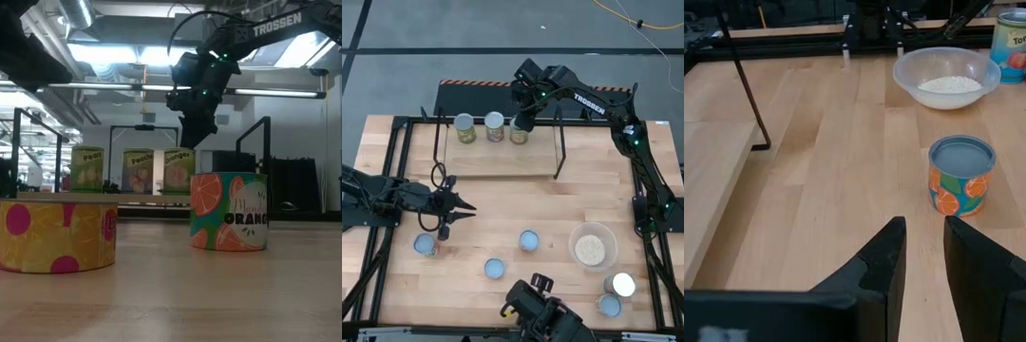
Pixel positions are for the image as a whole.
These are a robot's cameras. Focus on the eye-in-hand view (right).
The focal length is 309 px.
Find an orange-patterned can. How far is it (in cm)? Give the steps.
Position in the image: (961, 176)
Endpoints: (928, 175), (990, 175)
Apparent size = 990 - 928 = 62 px
Real size ≈ 5.8 cm
Distance = focal length * real size / apparent size = 309 * 5.8 / 62 = 28.9 cm
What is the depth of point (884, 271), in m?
0.066
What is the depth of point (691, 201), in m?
0.285
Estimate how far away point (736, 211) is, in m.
0.333
